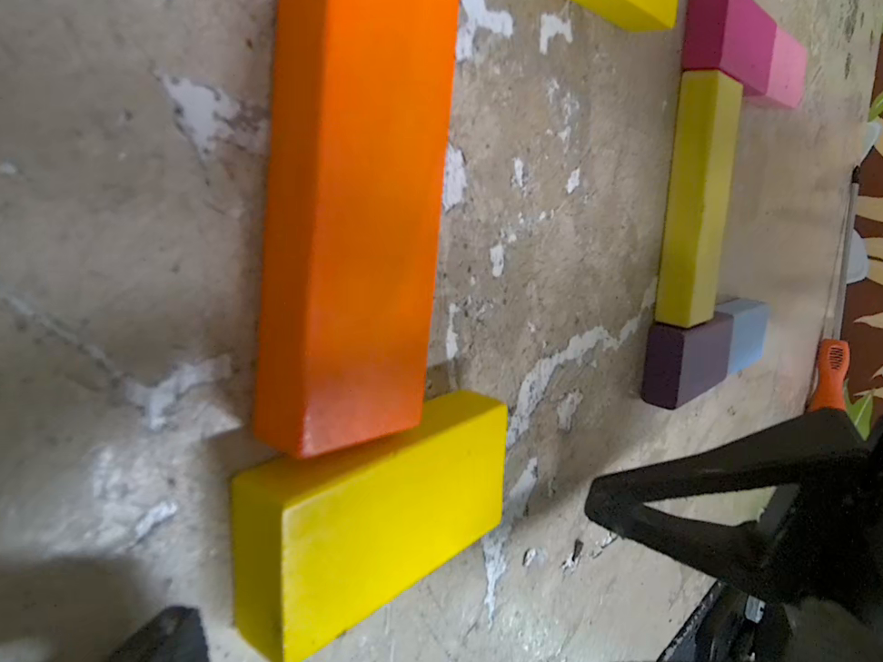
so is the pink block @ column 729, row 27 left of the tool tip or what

Nope.

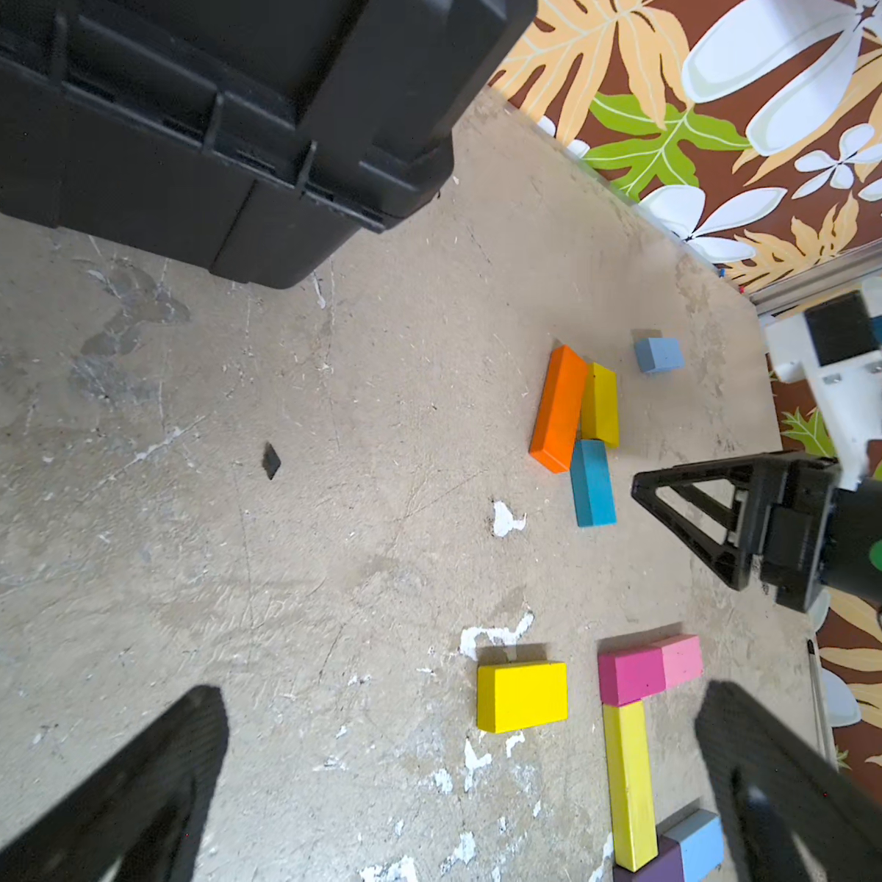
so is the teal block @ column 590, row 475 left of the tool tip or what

Nope.

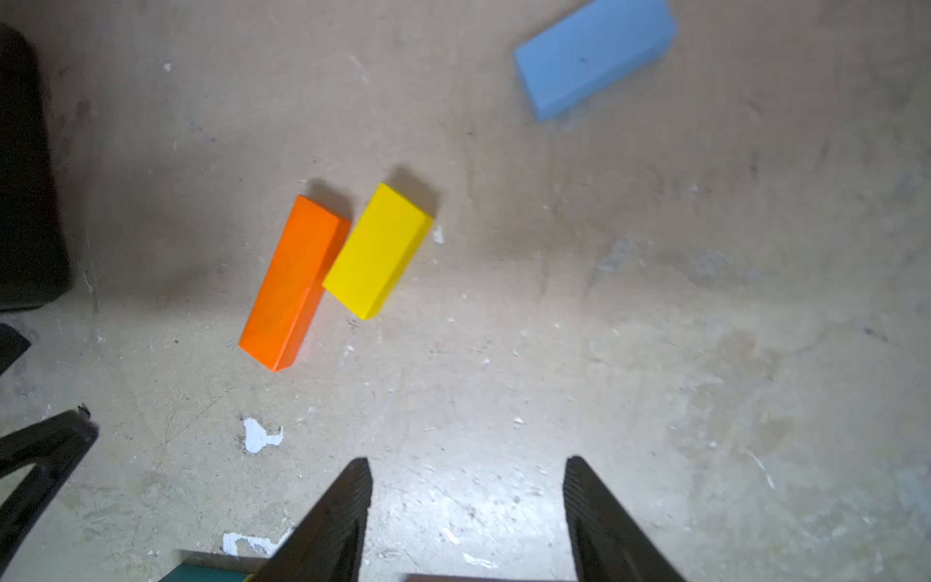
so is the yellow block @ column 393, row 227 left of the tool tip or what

Yep.

